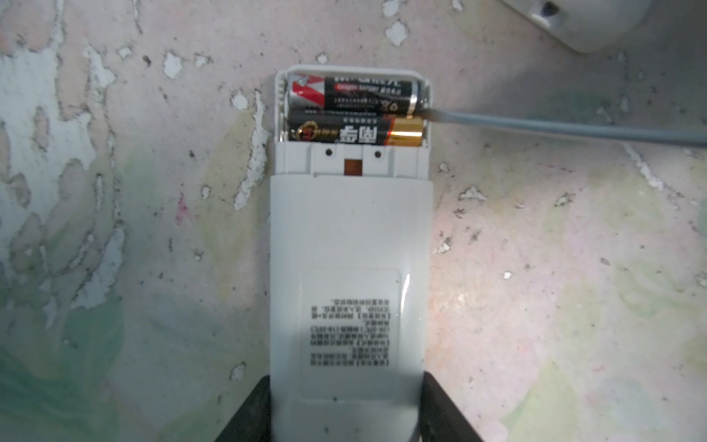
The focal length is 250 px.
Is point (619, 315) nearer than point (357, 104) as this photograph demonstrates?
No

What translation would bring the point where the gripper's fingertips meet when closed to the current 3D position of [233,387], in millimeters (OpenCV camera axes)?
(-42, 2, 3)

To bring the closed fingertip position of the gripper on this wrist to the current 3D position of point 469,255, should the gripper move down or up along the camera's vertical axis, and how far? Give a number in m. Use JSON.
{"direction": "up", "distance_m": 0.046}

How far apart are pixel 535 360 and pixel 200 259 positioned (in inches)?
5.49

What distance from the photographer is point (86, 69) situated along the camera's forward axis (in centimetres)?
8.6

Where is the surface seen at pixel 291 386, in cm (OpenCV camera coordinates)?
(-1.6, 4.2, 7.7)

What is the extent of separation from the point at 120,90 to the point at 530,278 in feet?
0.548

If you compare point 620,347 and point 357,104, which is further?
point 620,347

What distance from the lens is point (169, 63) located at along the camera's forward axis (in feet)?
0.286

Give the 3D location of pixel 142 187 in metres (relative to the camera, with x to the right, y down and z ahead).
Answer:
(-0.073, -0.019, 0.090)

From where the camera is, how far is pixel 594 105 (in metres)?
0.096

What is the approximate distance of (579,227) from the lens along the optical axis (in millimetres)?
99

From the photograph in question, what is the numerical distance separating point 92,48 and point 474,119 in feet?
0.452

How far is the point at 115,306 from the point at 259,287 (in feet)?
0.175

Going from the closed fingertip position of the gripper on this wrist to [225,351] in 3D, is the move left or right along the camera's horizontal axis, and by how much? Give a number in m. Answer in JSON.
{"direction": "left", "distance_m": 0.045}

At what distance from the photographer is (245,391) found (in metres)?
0.097

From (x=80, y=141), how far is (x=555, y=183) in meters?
0.177

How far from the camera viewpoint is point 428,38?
9.1 centimetres

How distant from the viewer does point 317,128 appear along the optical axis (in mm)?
76

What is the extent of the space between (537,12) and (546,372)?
12.9 cm

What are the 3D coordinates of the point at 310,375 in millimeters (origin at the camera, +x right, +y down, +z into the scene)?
(-10, 38, 77)

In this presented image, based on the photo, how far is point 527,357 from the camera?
0.335ft

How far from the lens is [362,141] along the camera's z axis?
0.077m

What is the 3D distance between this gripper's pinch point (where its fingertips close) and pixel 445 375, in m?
0.043
